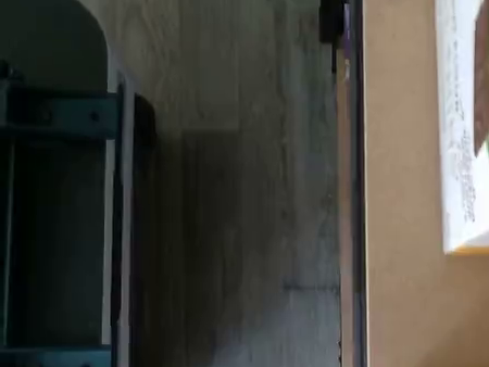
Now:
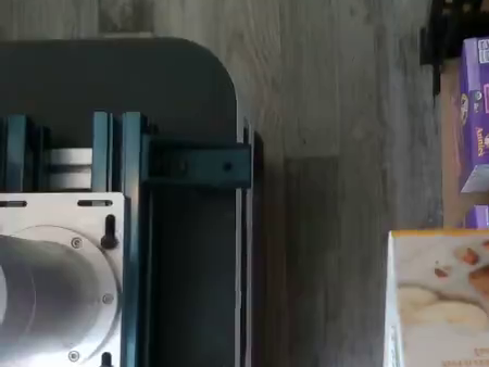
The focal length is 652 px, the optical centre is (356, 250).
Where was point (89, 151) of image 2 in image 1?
out of view
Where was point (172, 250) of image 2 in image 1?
[38, 203]
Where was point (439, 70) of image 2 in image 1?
[335, 45]
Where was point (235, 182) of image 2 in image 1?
[101, 132]
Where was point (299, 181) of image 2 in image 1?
[197, 155]
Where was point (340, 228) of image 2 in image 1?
[239, 203]
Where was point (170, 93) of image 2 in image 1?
[38, 44]
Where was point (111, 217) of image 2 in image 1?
out of view
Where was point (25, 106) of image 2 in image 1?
out of view
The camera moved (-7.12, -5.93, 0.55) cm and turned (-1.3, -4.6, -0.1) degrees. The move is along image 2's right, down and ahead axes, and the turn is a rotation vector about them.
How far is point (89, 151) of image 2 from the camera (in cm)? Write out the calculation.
Same point in image 1: out of view, so can't triangulate
Estimated depth ≈ 64.2 cm
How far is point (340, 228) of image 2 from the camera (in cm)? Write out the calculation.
Same point in image 1: (239, 203)
Lens distortion: small
With the camera's turn undone = (239, 203) rotated by (1.3, 4.6, 0.1) degrees = (292, 189)
Disparity in x = 292 - 340 = -48 px
Pixels from centre = 292 - 356 = -64 px
Depth = (focal length * move right - pixels from centre * move ahead) / disparity = (652 * (-7.12) - (-64) * 0.55) / (-48) = (-4642.24 - (-35.2)) / (-48) = -4607.04 / (-48) = 96.0 cm
